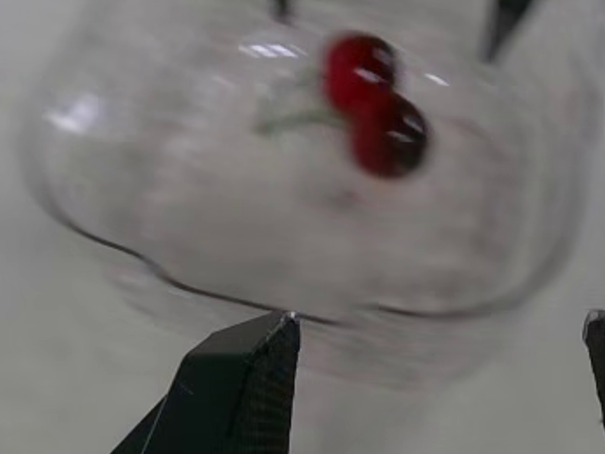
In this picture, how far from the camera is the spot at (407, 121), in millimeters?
About 266 millimeters
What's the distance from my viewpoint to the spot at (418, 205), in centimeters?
About 26.6 centimeters
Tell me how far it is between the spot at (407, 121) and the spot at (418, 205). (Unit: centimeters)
About 3.2 centimeters
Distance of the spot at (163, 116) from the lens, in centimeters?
About 29.0 centimeters
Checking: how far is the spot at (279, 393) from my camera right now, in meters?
About 0.085 meters
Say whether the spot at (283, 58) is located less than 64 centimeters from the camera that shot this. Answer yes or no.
Yes
